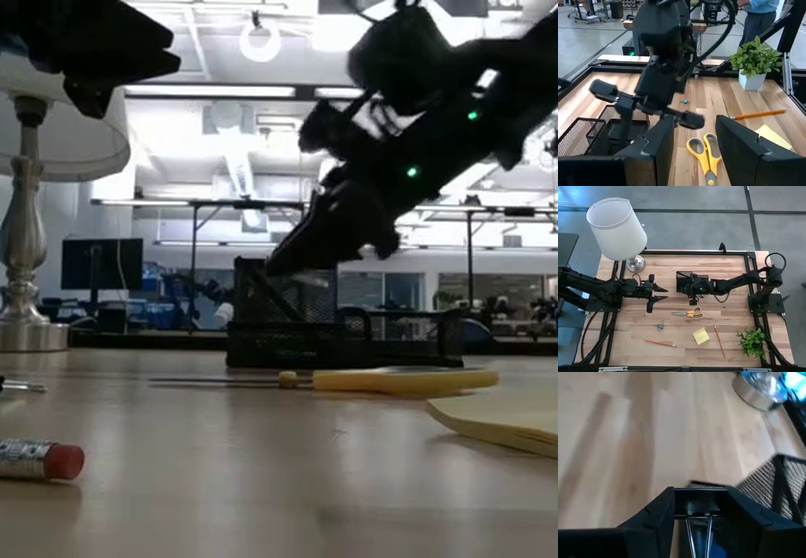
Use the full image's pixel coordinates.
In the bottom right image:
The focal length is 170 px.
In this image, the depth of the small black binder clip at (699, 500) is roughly 9.7 cm.
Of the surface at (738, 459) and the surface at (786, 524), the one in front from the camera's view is the surface at (786, 524).
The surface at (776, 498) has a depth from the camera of 12.9 cm.
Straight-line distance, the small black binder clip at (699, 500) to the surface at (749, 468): 19.3 cm.
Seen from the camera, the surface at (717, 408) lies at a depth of 32.3 cm.
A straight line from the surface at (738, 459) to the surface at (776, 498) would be 14.3 cm long.
